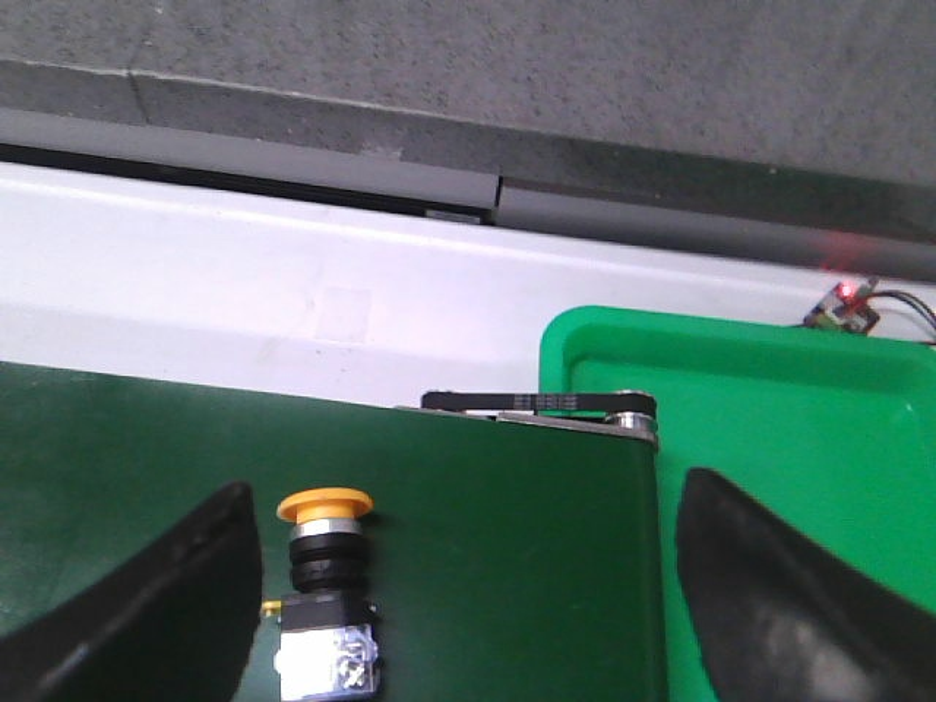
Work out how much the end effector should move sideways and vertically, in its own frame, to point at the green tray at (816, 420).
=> right 20.9cm / down 13.2cm
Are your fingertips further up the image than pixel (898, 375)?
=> no
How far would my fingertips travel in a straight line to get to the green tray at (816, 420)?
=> 38.6cm
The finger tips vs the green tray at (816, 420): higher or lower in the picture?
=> lower
